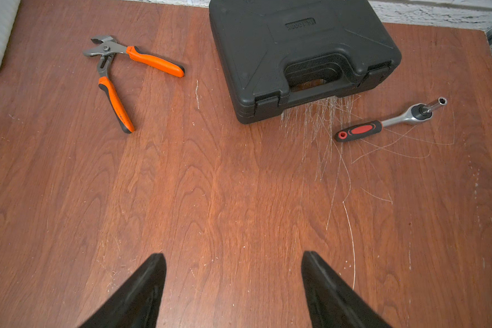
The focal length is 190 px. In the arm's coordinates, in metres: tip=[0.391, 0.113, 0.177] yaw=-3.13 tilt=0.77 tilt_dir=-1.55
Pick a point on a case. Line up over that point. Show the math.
Case: at (300, 49)
Spot straight below the gripper: (239, 239)
Gap right in the image ~ 0.082 m
Gap up in the image ~ 0.226 m
Image right, in the arm's axes = (cos(yaw), sin(yaw)) = (cos(-3.13), sin(-3.13)) = (-1.000, -0.012)
Image up, in the arm's axes = (-sin(yaw), cos(yaw)) = (0.012, -1.000)
Move = gap right * image right + gap up * image up = 0.082 * (-1.000, -0.012) + 0.226 * (0.012, -1.000) = (-0.079, -0.227) m
Target = tip + move = (0.391, 0.113) + (-0.079, -0.227) = (0.312, -0.114) m
Distance to move = sqrt((-0.079)**2 + (-0.227)**2) = 0.240 m
Lined up to begin with (within 0.02 m)? 0.240 >= 0.02, so no
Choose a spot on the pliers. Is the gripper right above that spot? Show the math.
Pliers: at (116, 101)
Spot straight below the gripper: (239, 239)
Gap right in the image ~ -0.190 m
Gap up in the image ~ 0.184 m
Image right, in the arm's axes = (cos(yaw), sin(yaw)) = (cos(-3.13), sin(-3.13)) = (-1.000, -0.012)
Image up, in the arm's axes = (-sin(yaw), cos(yaw)) = (0.012, -1.000)
Move = gap right * image right + gap up * image up = -0.190 * (-1.000, -0.012) + 0.184 * (0.012, -1.000) = (0.192, -0.182) m
Target = tip + move = (0.391, 0.113) + (0.192, -0.182) = (0.583, -0.069) m
Distance to move = sqrt(0.192**2 + (-0.182)**2) = 0.265 m
Lined up (within 0.02 m)? 0.265 >= 0.02, so no
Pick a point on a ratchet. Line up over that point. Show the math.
Ratchet: at (388, 123)
Spot straight below the gripper: (239, 239)
Gap right in the image ~ 0.226 m
Gap up in the image ~ 0.155 m
Image right, in the arm's axes = (cos(yaw), sin(yaw)) = (cos(-3.13), sin(-3.13)) = (-1.000, -0.012)
Image up, in the arm's axes = (-sin(yaw), cos(yaw)) = (0.012, -1.000)
Move = gap right * image right + gap up * image up = 0.226 * (-1.000, -0.012) + 0.155 * (0.012, -1.000) = (-0.224, -0.158) m
Target = tip + move = (0.391, 0.113) + (-0.224, -0.158) = (0.167, -0.045) m
Distance to move = sqrt((-0.224)**2 + (-0.158)**2) = 0.274 m
Lined up to begin with (within 0.02 m)? 0.274 >= 0.02, so no
